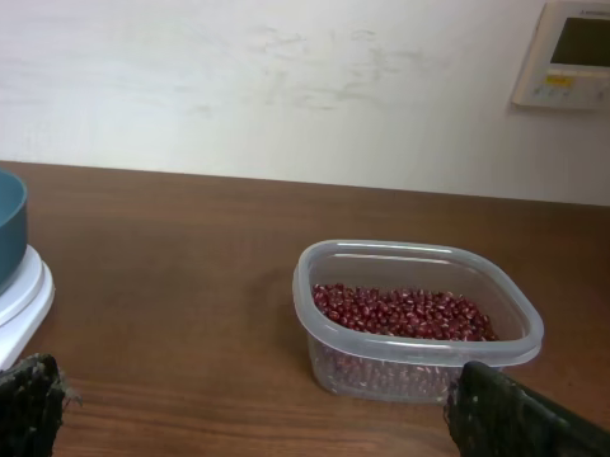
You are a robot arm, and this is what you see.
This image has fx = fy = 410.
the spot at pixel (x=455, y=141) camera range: 61.8 cm
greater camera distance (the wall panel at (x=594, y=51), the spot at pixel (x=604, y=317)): The wall panel at (x=594, y=51)
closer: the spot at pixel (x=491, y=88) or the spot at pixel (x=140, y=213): The spot at pixel (x=140, y=213)
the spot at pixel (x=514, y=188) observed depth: 66.0 cm
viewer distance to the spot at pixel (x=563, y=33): 54.4 cm
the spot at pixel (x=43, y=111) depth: 55.7 cm
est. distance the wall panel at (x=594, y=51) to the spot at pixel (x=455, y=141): 18.9 cm
